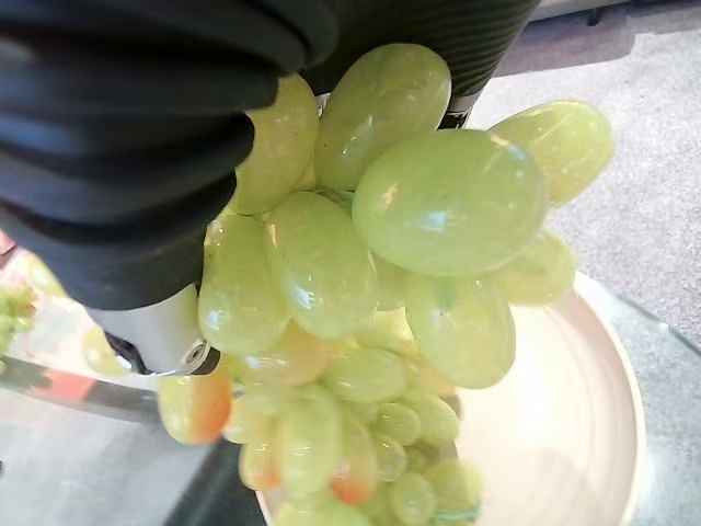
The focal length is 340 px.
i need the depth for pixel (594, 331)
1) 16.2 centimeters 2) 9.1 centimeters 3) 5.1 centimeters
1
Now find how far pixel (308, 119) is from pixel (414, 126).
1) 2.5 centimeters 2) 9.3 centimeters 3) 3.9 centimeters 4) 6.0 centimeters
1
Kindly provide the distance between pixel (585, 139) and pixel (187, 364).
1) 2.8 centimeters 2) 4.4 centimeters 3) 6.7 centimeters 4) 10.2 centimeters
4
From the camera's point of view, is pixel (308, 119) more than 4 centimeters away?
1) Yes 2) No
1
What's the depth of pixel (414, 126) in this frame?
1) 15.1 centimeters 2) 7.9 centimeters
2
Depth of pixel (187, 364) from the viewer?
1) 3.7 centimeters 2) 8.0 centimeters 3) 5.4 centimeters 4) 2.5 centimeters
2
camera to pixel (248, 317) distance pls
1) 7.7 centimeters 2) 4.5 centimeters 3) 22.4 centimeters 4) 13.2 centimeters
1
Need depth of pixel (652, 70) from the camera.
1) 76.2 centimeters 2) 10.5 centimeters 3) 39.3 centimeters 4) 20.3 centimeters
1
